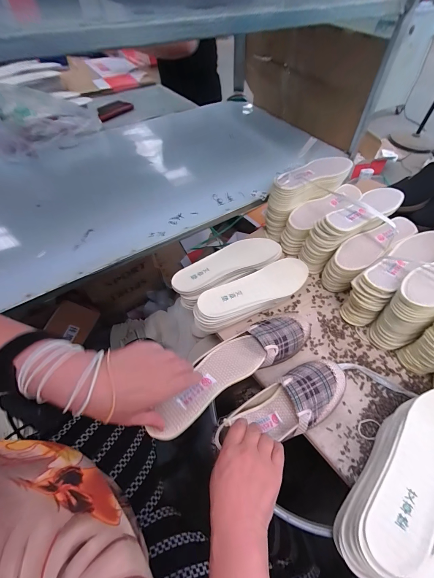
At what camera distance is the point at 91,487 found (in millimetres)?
242

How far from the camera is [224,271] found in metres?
0.525

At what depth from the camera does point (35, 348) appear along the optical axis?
256 millimetres

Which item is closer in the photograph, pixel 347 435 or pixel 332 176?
pixel 347 435

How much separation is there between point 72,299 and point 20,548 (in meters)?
1.021

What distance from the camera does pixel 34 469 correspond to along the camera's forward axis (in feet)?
0.735

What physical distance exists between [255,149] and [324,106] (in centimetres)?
34.9

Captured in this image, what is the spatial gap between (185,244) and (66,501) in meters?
1.108

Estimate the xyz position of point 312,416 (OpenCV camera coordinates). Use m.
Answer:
(0.145, 0.194, 0.359)

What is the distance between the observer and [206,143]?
42.53 inches

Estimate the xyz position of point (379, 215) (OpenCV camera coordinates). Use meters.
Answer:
(0.326, -0.142, 0.494)

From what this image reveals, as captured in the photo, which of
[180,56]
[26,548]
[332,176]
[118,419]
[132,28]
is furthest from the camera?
[180,56]

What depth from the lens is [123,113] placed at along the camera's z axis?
0.894m

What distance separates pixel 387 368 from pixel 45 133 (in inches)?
41.54

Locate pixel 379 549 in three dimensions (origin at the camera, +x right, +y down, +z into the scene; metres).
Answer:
(0.179, 0.288, 0.248)

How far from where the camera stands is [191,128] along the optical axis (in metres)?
0.989

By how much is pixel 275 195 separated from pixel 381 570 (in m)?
0.616

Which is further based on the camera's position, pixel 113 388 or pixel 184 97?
pixel 184 97

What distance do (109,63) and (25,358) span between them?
1.568 metres

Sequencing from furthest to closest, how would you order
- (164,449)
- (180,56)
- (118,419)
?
(180,56) > (164,449) > (118,419)

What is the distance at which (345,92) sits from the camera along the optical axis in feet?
2.317

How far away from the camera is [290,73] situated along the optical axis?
2.511 ft

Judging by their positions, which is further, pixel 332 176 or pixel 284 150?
pixel 284 150
